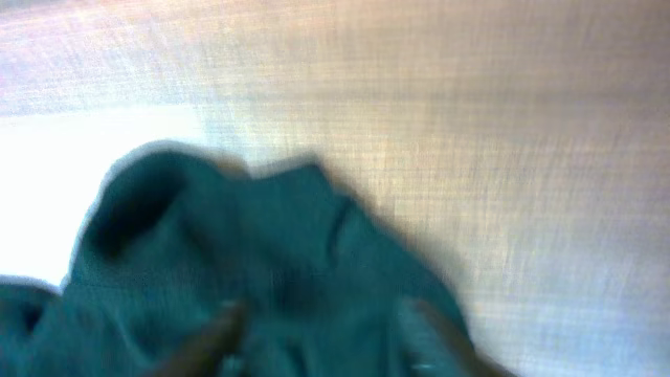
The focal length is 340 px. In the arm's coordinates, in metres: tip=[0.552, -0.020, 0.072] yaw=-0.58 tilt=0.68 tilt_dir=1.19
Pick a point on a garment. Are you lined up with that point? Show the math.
Garment: pixel (203, 237)
Spot straight below the gripper: (355, 293)
Gap right in the image: about -0.084 m
Gap up in the image: about 0.028 m
Image right, in the arm's axes = (cos(yaw), sin(yaw)) = (cos(-0.58), sin(-0.58)) = (0.836, -0.548)
Image up, in the arm's axes = (-sin(yaw), cos(yaw)) = (0.548, 0.836)
Move = gap right * image right + gap up * image up = -0.084 * (0.836, -0.548) + 0.028 * (0.548, 0.836) = (-0.055, 0.069) m
Goal = tip + move = (0.552, -0.020) + (-0.055, 0.069) = (0.497, 0.049) m
Length of the move = sqrt((-0.055)^2 + 0.069^2) = 0.088 m
Lined up (within 0.02 m)? 0.088 >= 0.02, so no
